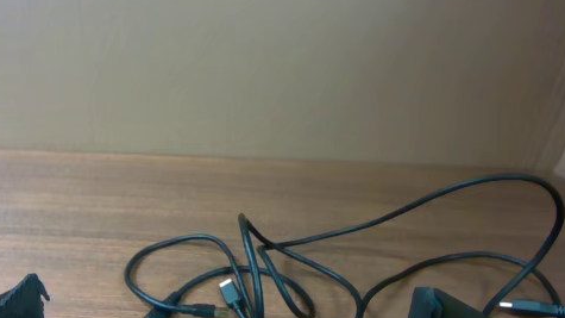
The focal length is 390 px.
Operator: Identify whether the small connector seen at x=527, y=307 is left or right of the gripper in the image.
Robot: Right.
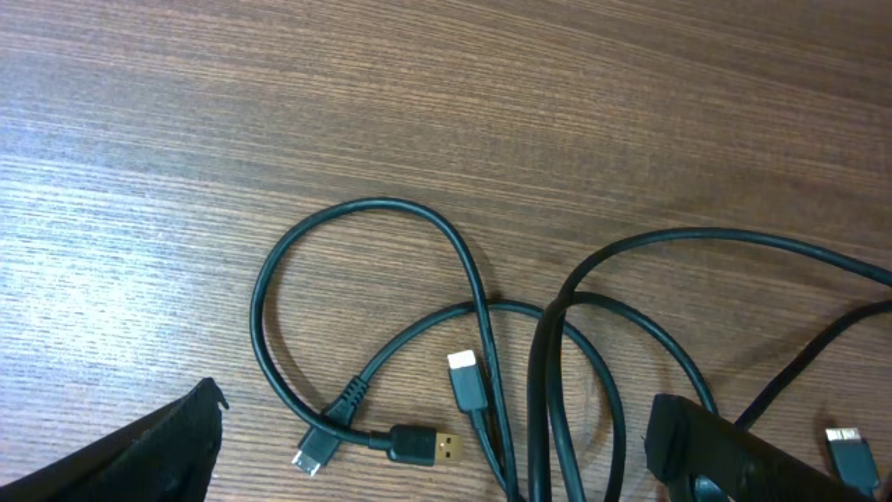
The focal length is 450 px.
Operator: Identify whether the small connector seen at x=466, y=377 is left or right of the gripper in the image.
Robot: Right.
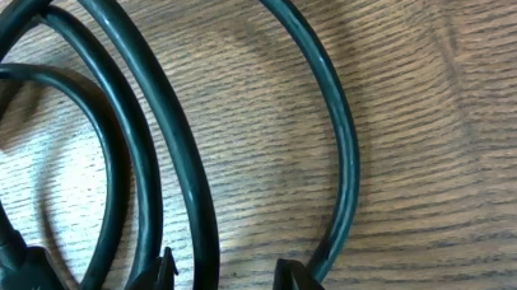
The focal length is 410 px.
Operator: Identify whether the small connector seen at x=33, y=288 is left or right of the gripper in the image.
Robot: Left.
